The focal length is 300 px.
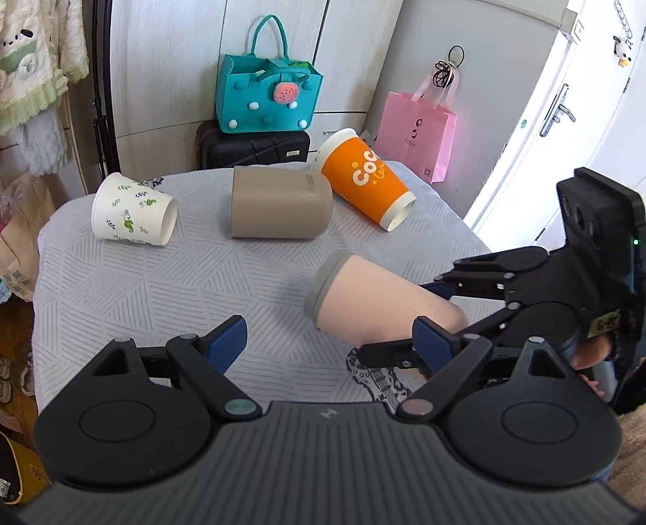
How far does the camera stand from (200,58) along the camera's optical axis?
2.372 ft

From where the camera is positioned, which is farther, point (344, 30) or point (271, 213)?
point (344, 30)

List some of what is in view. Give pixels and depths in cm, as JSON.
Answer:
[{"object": "black suitcase", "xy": [252, 148], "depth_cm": 83.9}]

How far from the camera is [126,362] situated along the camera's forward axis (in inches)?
2.86

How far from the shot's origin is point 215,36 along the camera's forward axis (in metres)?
0.70

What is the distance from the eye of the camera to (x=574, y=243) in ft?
0.51

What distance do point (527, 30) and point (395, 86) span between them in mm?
635

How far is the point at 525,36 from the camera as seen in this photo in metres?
0.58

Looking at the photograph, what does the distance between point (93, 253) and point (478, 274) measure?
371 millimetres

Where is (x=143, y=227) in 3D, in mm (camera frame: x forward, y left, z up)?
(253, 176, 21)

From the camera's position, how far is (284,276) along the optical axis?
0.30 metres

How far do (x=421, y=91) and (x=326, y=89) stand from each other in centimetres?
36.9

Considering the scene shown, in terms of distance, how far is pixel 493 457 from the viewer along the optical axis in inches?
1.49

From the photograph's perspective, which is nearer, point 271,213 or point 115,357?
point 115,357

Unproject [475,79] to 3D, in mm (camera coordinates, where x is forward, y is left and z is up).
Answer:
(794, -496, 564)

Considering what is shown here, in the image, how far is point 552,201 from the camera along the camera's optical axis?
1.25 metres

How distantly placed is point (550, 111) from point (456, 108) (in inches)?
13.69

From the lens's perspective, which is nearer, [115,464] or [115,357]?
[115,464]
